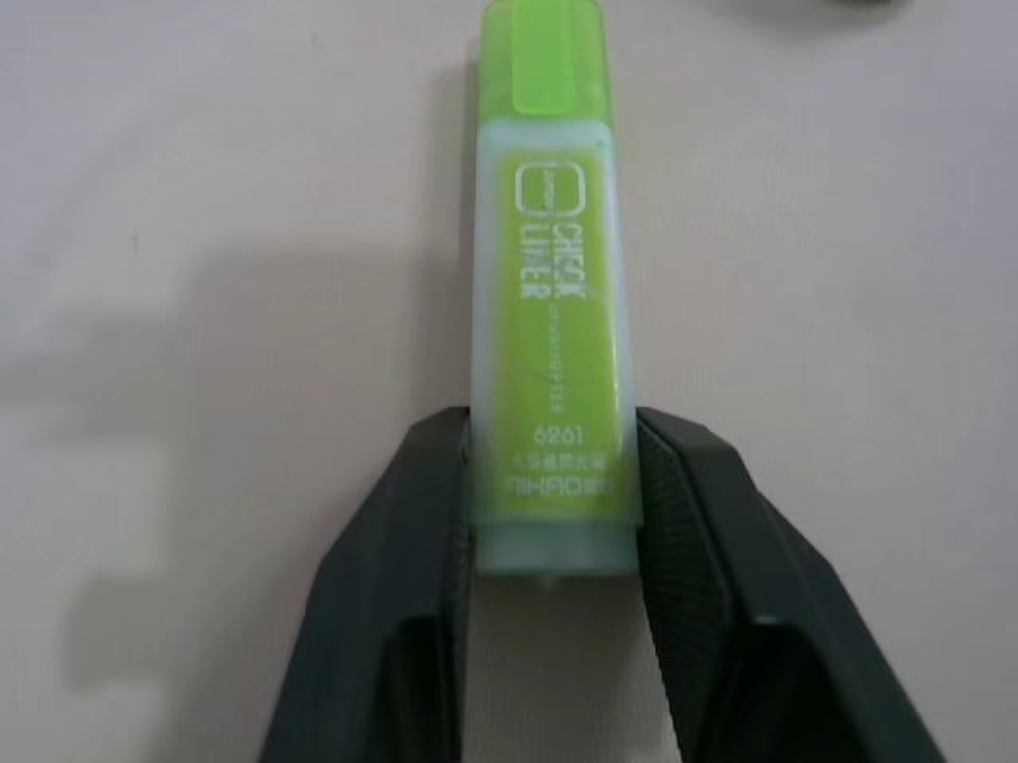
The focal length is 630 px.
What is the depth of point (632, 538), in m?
0.086
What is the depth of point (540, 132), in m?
0.110
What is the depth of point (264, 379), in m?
0.111
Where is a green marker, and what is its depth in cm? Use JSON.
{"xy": [552, 401], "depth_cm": 9.0}
